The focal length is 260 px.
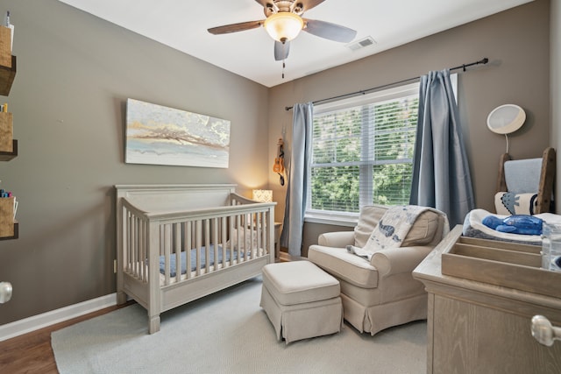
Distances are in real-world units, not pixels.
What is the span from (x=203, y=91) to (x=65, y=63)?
4.18 feet

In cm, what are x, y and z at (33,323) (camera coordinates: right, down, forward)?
(-185, 102, 192)

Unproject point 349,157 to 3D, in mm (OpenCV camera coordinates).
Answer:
(850, -368, 3162)

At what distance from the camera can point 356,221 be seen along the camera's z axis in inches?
119

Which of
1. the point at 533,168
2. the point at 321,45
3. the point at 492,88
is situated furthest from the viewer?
the point at 321,45

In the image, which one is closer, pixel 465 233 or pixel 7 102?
pixel 465 233

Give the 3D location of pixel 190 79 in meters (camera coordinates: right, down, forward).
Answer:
(-1.01, -1.22, 2.89)

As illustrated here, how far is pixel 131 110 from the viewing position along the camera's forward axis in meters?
2.37

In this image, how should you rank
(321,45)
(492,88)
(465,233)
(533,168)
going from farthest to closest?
(321,45) > (492,88) > (533,168) > (465,233)

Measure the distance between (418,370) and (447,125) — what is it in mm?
1935

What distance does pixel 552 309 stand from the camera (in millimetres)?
598

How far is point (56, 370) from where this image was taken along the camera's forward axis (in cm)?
150

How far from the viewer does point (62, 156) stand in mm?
2061

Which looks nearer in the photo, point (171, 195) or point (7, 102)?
point (7, 102)

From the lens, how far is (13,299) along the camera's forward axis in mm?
1855

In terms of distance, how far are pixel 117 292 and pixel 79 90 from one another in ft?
5.82

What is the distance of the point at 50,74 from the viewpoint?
1996mm

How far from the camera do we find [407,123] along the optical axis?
2717mm

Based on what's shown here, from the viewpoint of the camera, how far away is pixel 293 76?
3482mm

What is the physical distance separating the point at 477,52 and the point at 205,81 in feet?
8.98

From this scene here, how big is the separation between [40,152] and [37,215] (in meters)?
0.48

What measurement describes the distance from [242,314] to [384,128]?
2.39 m

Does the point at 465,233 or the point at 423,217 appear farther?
the point at 423,217
